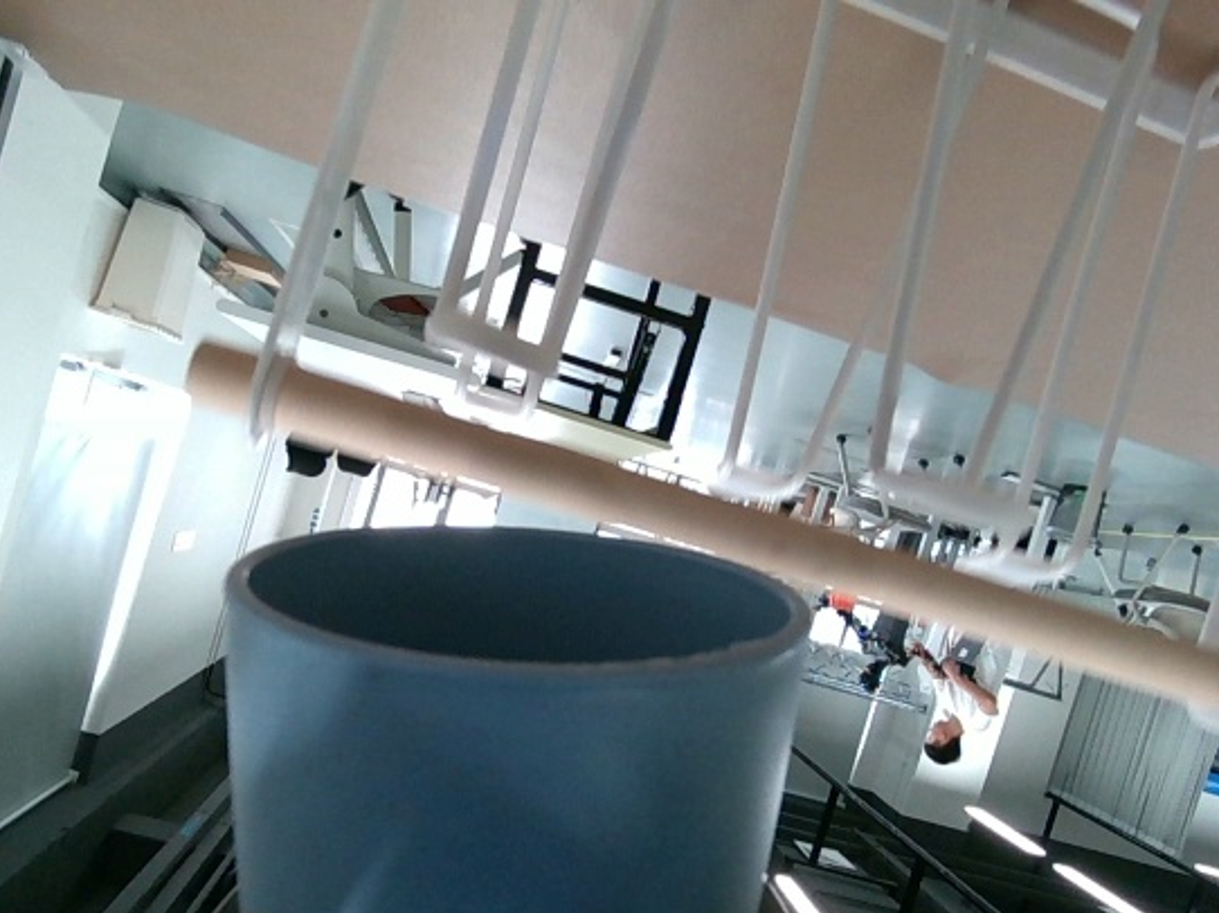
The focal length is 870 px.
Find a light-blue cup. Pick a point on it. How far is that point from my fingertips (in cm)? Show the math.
Where the fingertips would meet: at (512, 879), depth ≈ 16.4 cm
Light-blue cup: at (511, 736), depth ≈ 8.3 cm
Forward = object depth - fingertip depth = 8.3 - 16.4 = -8.1 cm
Right of the fingertips ≈ 0.5 cm
Down from the fingertips ≈ -4.5 cm
Straight-line distance = sqrt(forward^2 + right^2 + down^2) = sqrt((-8.1)^2 + 0.5^2 + (-4.5)^2) = 9.3 cm
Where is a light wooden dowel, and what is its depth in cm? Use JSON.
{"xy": [327, 414], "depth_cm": 16.5}
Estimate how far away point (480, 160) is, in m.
0.289
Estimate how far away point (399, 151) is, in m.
0.482
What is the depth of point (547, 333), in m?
0.246
